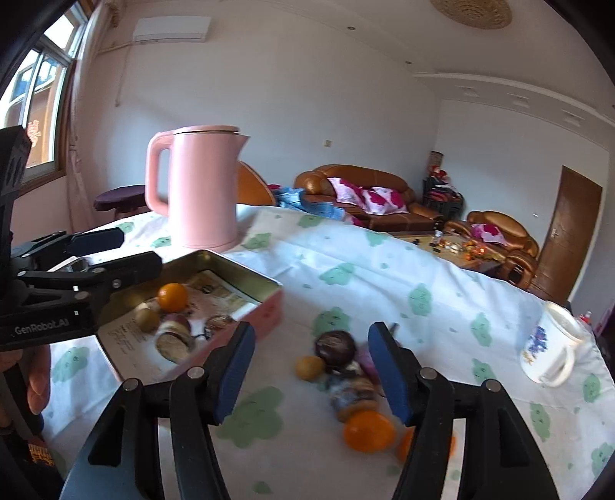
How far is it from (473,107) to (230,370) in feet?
16.552

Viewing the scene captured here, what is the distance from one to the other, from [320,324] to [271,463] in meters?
0.179

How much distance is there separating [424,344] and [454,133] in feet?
15.706

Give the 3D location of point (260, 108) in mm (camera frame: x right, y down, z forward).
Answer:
(-541, -1703, 2126)

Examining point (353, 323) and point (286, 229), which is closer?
point (353, 323)

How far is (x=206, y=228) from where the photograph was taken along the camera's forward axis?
0.382 m

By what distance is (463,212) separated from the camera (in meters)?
3.558

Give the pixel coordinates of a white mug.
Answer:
(550, 356)

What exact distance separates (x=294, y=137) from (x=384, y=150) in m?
1.562

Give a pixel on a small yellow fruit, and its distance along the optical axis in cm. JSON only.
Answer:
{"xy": [309, 367], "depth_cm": 19.9}

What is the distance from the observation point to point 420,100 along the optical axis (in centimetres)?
311.0

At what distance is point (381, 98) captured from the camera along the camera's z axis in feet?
9.061

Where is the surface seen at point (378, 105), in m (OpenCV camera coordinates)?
(1.009, -2.352, 2.803)

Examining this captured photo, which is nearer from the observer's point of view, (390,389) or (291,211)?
(390,389)

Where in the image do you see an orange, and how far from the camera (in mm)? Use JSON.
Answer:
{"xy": [369, 430], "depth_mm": 138}

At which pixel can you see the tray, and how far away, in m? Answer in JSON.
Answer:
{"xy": [242, 269], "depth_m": 0.293}

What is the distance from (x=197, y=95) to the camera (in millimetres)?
1709

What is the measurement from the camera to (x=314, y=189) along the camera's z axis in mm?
2501

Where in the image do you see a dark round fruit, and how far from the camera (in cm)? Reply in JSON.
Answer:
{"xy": [334, 346], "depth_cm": 22.0}

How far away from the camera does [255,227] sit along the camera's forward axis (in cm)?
48.5

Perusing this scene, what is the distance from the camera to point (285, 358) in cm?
22.7

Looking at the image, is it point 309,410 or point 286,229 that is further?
point 286,229
